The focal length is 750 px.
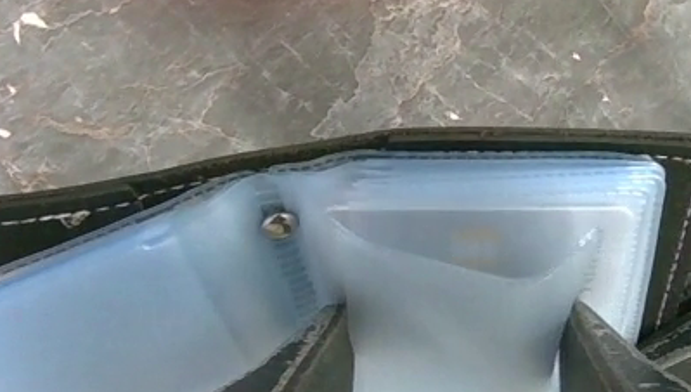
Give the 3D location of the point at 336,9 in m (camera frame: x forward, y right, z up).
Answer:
(0.314, -0.002, 0.076)

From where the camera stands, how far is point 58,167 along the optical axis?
0.27 m

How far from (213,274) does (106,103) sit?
16.6 centimetres

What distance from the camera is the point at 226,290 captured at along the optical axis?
0.14 meters

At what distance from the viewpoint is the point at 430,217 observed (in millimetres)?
127

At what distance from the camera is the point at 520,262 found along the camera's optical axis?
12.7 centimetres

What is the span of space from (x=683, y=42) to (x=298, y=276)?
295 millimetres

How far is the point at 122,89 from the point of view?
0.935 feet

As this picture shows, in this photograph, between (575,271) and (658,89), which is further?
(658,89)

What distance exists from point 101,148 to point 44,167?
0.02m

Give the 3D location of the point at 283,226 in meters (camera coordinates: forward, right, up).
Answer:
(0.134, -0.010, -0.005)

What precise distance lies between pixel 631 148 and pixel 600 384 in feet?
0.14

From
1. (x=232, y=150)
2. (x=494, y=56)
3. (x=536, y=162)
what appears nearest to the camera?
(x=536, y=162)

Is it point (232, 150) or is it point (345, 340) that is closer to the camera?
point (345, 340)

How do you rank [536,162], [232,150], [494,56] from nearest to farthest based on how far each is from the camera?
[536,162] → [232,150] → [494,56]

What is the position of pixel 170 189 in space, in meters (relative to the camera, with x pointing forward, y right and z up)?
(0.131, -0.028, 0.001)

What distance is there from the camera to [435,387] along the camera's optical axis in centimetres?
14.9

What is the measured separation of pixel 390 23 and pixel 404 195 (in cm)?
20.6

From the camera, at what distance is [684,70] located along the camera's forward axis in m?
0.35

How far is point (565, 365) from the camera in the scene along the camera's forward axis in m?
0.12

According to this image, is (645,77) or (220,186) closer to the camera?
(220,186)

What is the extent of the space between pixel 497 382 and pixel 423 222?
4.1cm

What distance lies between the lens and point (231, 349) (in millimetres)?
145
